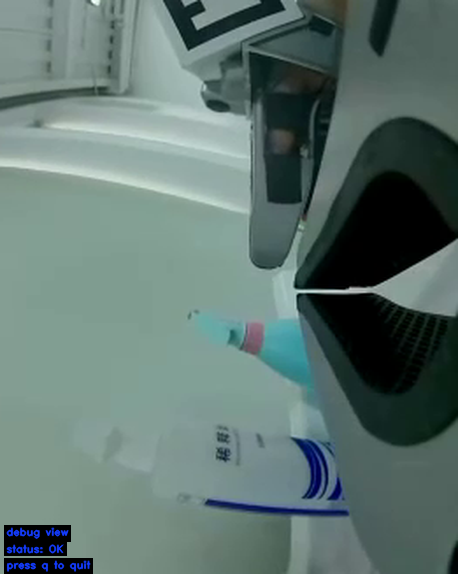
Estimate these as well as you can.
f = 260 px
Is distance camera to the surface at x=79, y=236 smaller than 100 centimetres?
Yes.
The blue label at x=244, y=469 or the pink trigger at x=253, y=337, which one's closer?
blue label
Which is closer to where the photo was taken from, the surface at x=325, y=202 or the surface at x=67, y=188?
surface at x=325, y=202
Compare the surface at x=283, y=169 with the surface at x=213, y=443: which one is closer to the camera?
surface at x=283, y=169
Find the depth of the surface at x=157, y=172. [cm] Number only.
113.7
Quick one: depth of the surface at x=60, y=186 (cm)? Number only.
96.8
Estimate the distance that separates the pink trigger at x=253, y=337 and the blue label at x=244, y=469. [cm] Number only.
12.0
